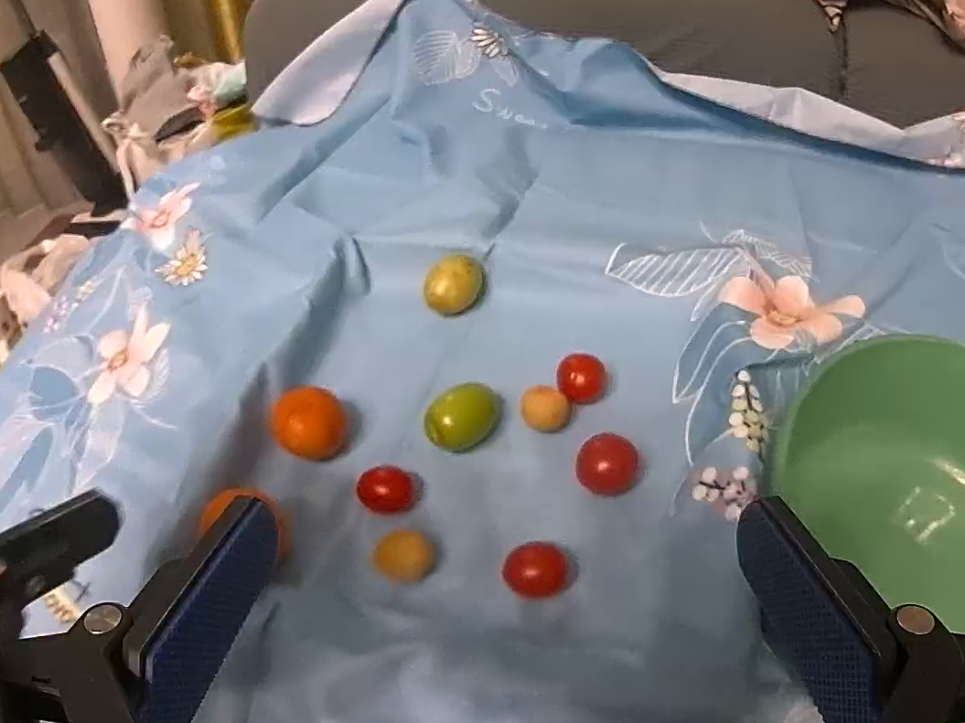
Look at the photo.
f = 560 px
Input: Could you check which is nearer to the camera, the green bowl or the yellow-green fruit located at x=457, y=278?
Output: the green bowl
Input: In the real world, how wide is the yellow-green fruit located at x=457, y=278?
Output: 3.7cm
